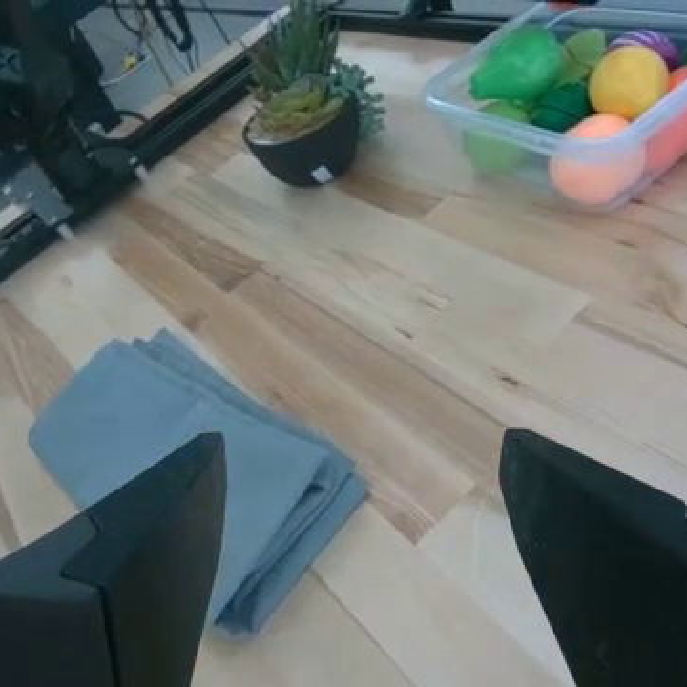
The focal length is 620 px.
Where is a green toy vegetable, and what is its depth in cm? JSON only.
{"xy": [563, 107], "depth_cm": 41.6}
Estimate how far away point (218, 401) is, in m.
0.390
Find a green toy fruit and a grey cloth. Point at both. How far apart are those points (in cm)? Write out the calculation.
Green toy fruit: pixel (518, 73), depth ~ 42.7 cm
Grey cloth: pixel (147, 397), depth ~ 42.3 cm
Difference in the image plane ~ 33.9 cm
Depth difference = 42.7 - 42.3 = 0.4 cm
Total distance = sqrt(difference in the image plane**2 + depth difference**2) = sqrt(33.9**2 + 0.4**2) = 33.9 cm
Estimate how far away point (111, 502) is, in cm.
7.7
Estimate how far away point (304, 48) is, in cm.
51.1
